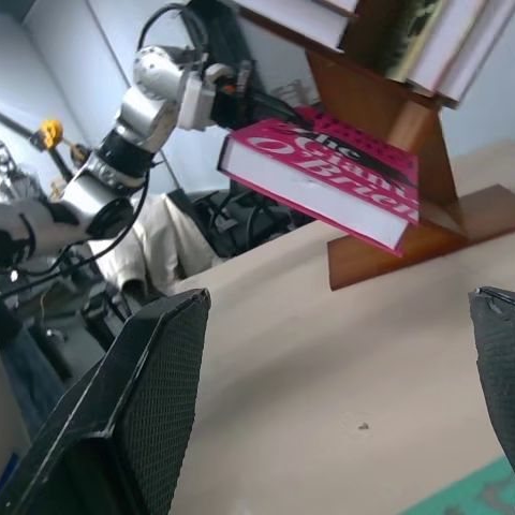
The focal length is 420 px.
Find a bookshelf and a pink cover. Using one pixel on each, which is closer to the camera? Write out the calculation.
Bookshelf: at (441, 227), depth ≈ 53.6 cm
Pink cover: at (324, 149), depth ≈ 39.4 cm
Comparison: 39.4 < 53.6
Closer: pink cover
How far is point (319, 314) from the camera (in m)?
0.54
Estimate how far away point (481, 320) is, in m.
0.10
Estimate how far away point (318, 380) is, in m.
0.42
